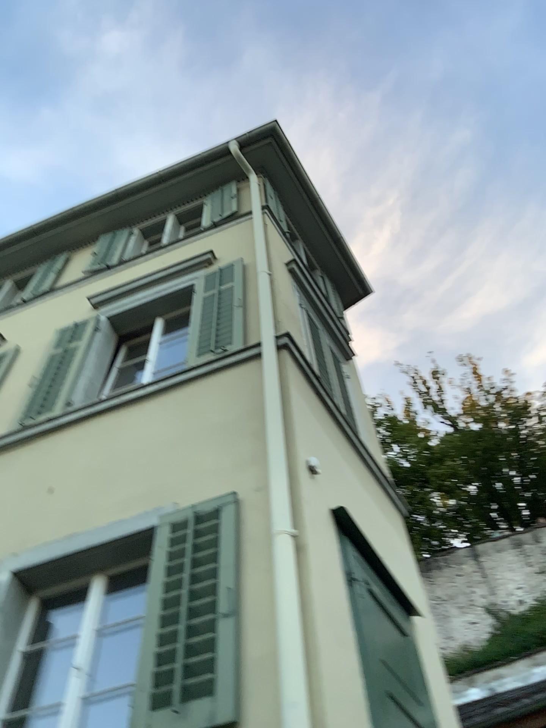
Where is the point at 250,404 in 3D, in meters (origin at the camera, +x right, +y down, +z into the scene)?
(-0.14, 0.31, 3.98)

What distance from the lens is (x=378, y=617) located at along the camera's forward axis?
3.24 meters

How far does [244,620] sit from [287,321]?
2.59 metres

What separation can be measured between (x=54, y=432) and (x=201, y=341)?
1.33 meters

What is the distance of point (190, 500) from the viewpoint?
11.3ft

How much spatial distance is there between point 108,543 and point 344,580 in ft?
4.41

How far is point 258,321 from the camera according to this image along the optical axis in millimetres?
4543

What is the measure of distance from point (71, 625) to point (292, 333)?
248 cm

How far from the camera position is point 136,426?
428cm

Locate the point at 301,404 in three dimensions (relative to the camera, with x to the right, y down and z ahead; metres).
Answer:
(0.19, 0.31, 3.98)

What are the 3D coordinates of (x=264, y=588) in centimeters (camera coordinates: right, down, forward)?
(-3, 104, 273)

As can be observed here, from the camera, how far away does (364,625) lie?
121 inches

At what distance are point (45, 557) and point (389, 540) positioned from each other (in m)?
2.48

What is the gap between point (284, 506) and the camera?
3004 mm

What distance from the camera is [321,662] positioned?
236 cm

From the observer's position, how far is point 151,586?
9.73 feet

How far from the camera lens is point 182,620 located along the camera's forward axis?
2.69 metres

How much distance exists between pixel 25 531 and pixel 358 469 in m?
2.36
